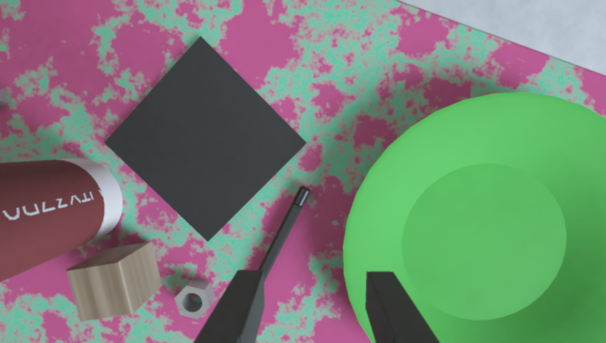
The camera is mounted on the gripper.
(1) Which direction along the image's vertical axis must the gripper shift to point at the tile near 204,140?
Solution: up
(2) In the gripper's own coordinates, how far up or down is the plate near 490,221 from its approach axis, in mm?
Solution: 5 millimetres up
(3) How far away is the block near 114,281 from the hand's fingertips, in mm?
Solution: 113 millimetres
(4) From the wrist camera, does the plate show up left or right of the gripper?
Solution: right
(5) How far is the pencil displaced sideways from the gripper fingers, in mm?
Solution: 17 millimetres left
(6) in gripper frame, up/down to the nut near 191,305, in mm?
Solution: 50 millimetres down
(7) sideways + vertical offset from gripper axis to pixel 138,166
Give it in mm.
Solution: 106 millimetres left; 37 millimetres up
(8) Sideways, where's the tile near 204,140 compared to the fingertips, in mm?
Solution: 65 millimetres left
